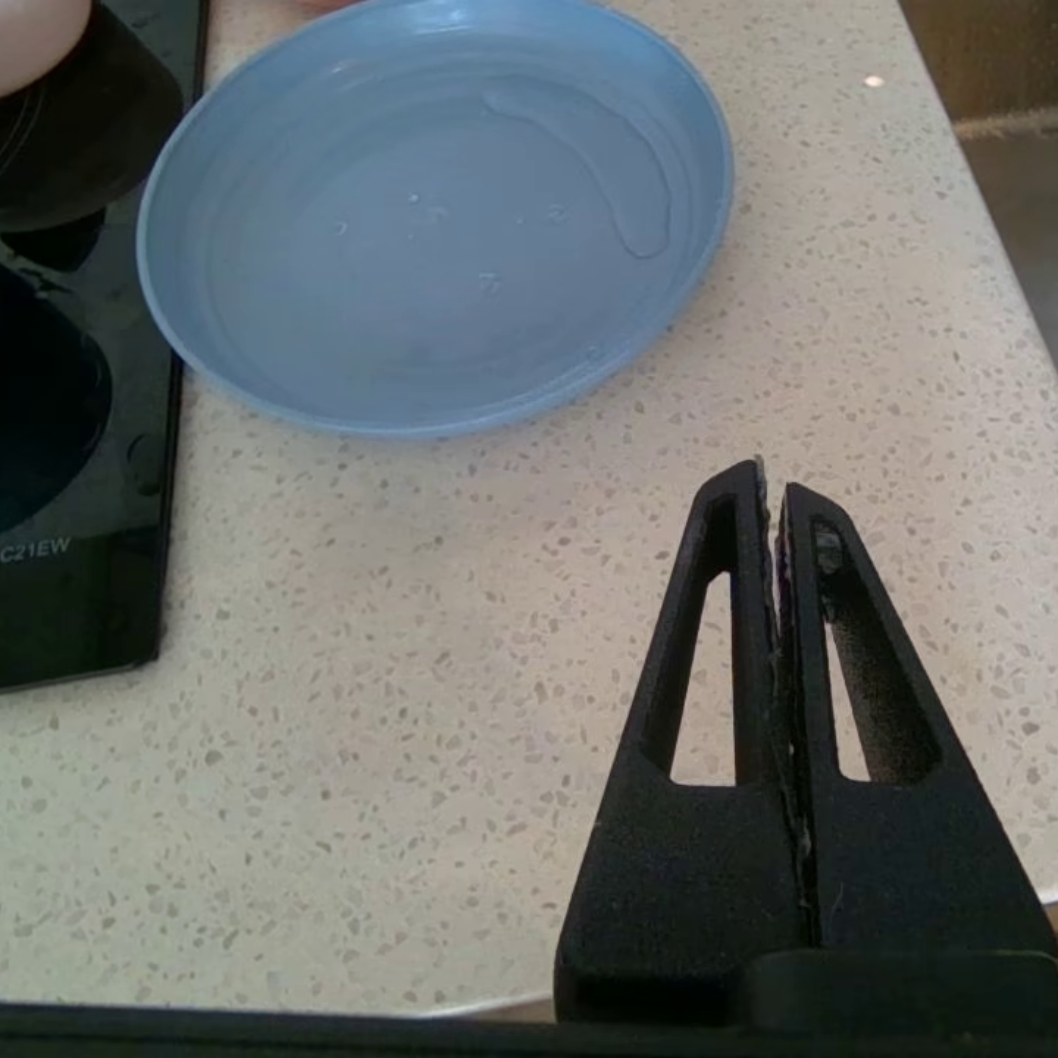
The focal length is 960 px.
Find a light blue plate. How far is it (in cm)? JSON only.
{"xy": [441, 188], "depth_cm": 36.3}
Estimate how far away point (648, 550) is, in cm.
29.1
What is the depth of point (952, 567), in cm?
28.2
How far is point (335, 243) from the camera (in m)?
0.351
